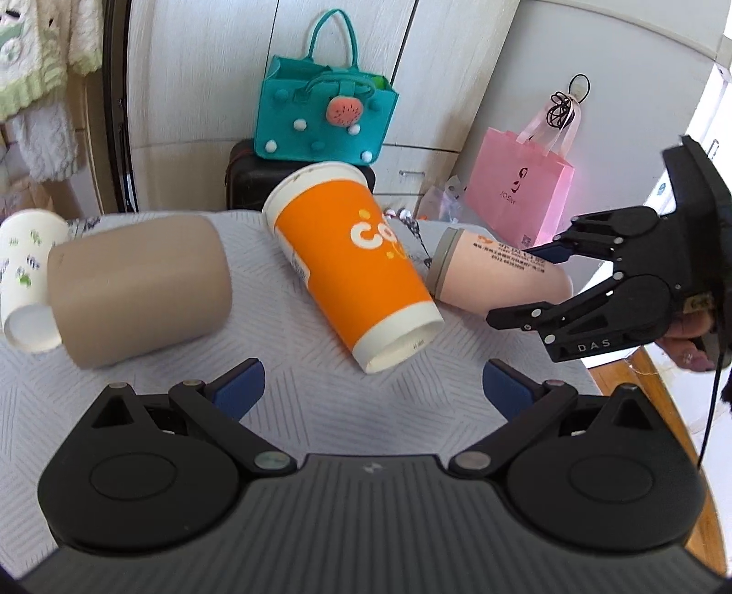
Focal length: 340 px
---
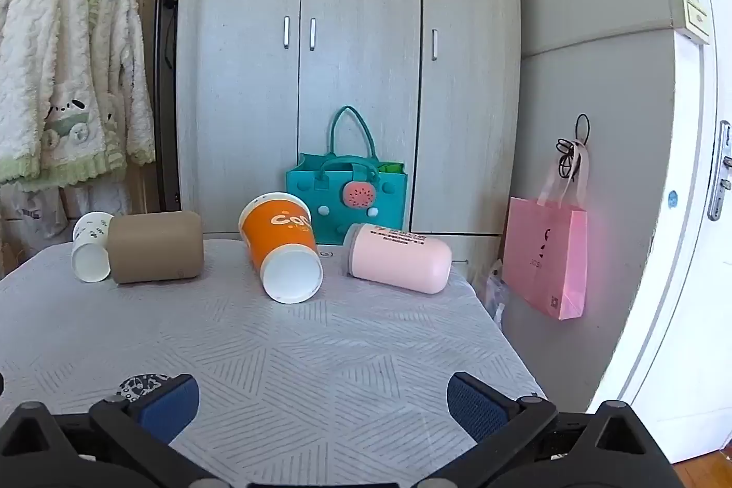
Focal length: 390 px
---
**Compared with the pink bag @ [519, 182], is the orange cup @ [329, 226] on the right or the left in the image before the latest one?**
left

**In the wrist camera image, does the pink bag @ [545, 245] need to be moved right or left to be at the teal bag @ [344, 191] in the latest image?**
left

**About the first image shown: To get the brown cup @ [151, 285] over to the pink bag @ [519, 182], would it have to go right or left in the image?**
right

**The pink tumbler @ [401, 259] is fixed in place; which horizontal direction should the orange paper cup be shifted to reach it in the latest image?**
right

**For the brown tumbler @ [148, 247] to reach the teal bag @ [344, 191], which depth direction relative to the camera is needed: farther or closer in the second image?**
farther

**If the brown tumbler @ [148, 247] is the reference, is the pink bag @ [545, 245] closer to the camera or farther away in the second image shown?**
farther

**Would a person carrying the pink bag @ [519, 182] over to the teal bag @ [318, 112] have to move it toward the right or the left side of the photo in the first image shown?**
left

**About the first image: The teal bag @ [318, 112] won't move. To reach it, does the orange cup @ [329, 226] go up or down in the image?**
up

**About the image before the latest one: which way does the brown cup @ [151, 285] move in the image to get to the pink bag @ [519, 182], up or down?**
up

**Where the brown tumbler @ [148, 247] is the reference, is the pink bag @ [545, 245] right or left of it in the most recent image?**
right

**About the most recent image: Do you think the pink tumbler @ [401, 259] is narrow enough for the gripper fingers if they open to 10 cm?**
Yes.

